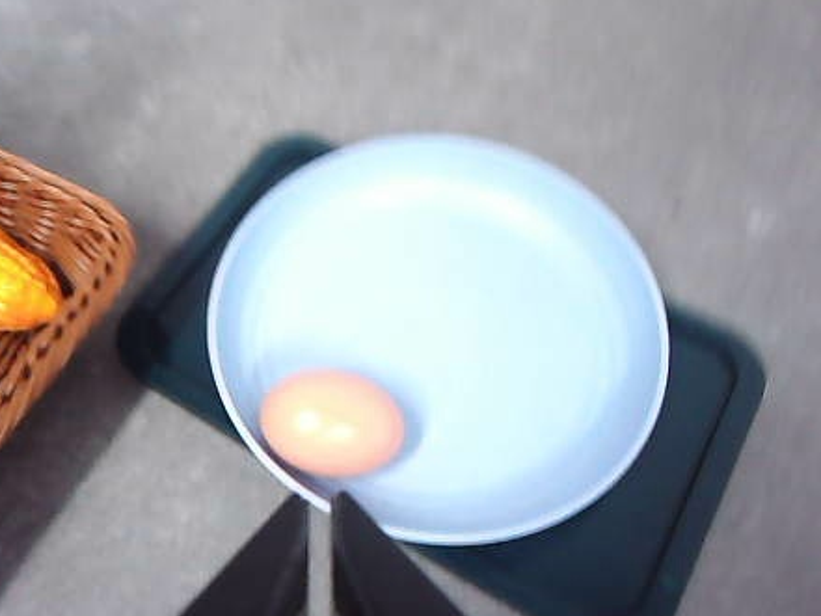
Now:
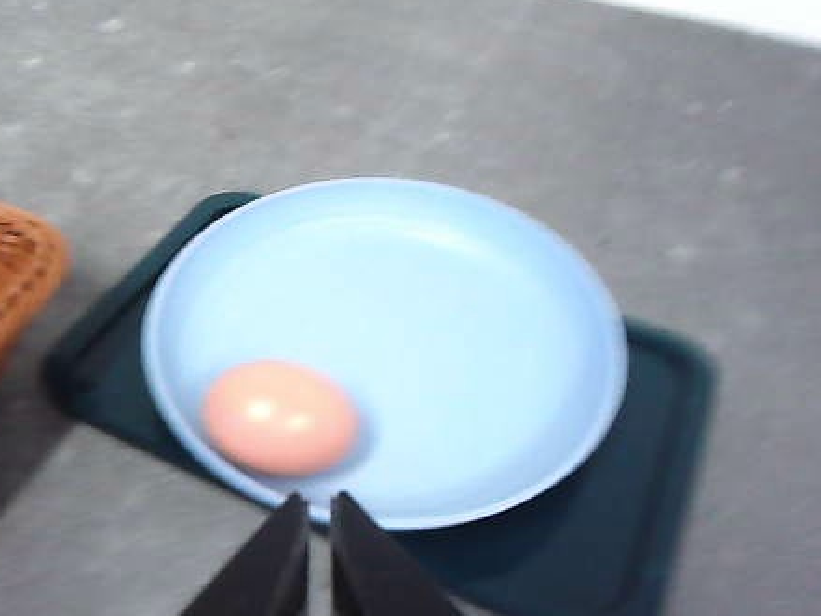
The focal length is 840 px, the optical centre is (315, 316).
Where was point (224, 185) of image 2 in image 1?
[291, 120]
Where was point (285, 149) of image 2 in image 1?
[356, 76]
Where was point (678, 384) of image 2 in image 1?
[724, 383]
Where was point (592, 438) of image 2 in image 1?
[626, 458]
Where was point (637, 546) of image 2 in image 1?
[654, 553]
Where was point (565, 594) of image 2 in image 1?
[579, 595]
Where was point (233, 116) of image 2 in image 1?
[304, 30]
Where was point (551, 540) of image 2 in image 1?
[575, 541]
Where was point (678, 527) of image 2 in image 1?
[696, 538]
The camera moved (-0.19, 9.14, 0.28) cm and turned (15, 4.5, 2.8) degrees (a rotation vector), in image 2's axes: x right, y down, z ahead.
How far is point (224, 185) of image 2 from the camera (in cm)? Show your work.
In image 1: (291, 120)
Lens distortion: small
With the camera's turn undone = (291, 120) rotated by (-15, -4.5, -2.8) degrees = (222, 346)
Disparity in y = 346 − 185 = 161 px
Pixels from centre = 346 − 316 = 30 px
Depth = (focal length × move down − pixels from centre × move ahead) / disparity = (840 × 9.14 − 30 × 0.28) / 161 = (7677.6 − 8.4) / 161 = 7669.2 / 161 = 47.6 cm
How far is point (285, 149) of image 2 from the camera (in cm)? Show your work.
In image 1: (356, 76)
Lens distortion: small
With the camera's turn undone = (356, 76) rotated by (-15, -4.5, -2.8) degrees = (283, 302)
Disparity in y = 302 − 149 = 153 px
Pixels from centre = 302 − 316 = -14 px
Depth = (focal length × move down − pixels from centre × move ahead) / disparity = (840 × 9.14 − (-14) × 0.28) / 153 = (7677.6 − (-3.92)) / 153 = 7681.52 / 153 = 50.2 cm
